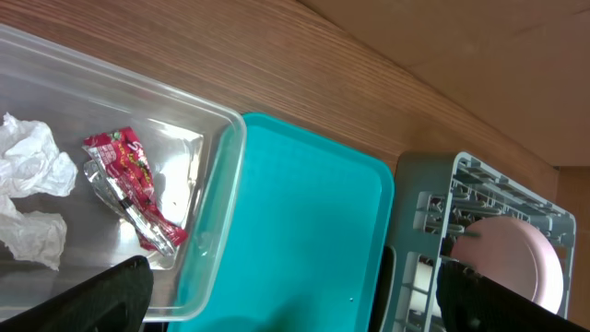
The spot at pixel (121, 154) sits 11.4 inches from the camera.
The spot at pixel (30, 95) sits 10.9 inches from the camera.
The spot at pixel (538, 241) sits 16.5 inches from the camera.
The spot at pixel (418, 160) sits 20.1 inches from the camera.
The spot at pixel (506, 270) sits 17.4 inches from the camera.
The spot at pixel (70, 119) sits 11.5 inches from the camera.
